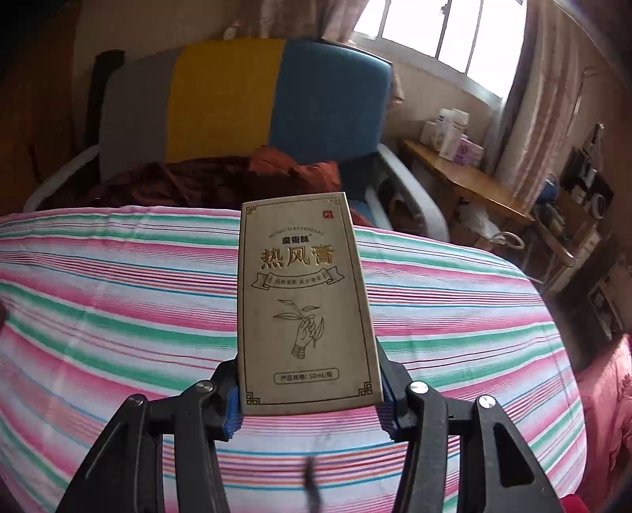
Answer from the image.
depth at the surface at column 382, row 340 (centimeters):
22.9
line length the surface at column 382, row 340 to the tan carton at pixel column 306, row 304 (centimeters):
17.3
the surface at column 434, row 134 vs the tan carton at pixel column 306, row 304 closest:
tan carton at pixel column 306, row 304
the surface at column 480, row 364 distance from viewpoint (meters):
0.220
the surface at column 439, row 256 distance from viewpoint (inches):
13.7
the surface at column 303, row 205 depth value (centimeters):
10.1
